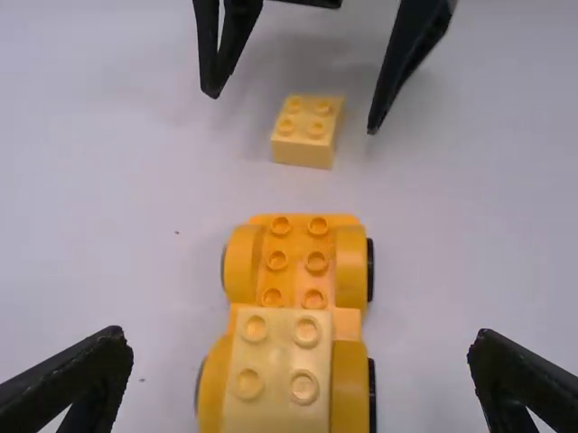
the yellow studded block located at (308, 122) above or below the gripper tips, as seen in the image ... Above
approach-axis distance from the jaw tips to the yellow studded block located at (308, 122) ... 0.12 metres
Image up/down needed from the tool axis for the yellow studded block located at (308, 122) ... Up
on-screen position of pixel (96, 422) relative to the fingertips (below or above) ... Below
